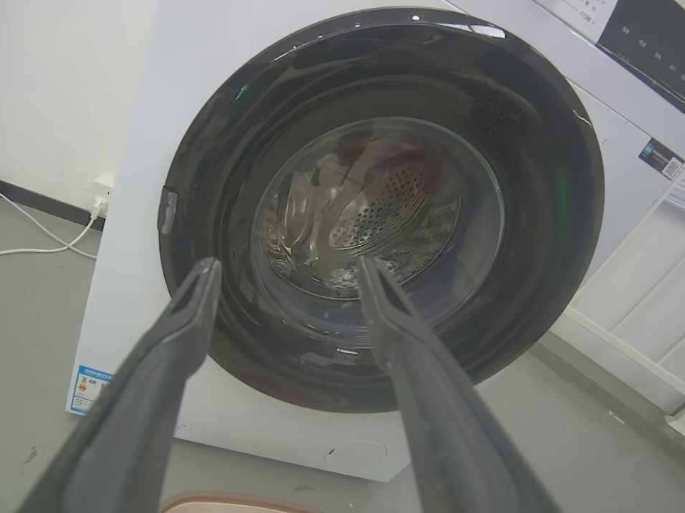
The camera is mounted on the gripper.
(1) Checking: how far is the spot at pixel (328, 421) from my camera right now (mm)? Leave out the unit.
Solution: 589
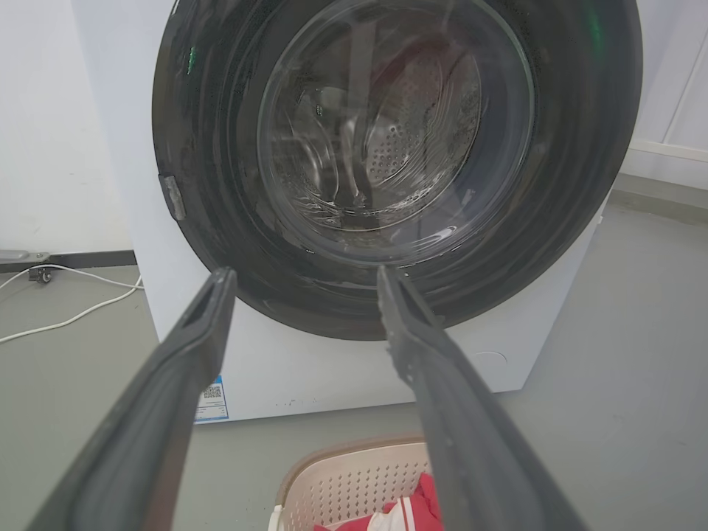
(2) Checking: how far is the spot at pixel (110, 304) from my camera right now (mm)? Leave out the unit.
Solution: 884
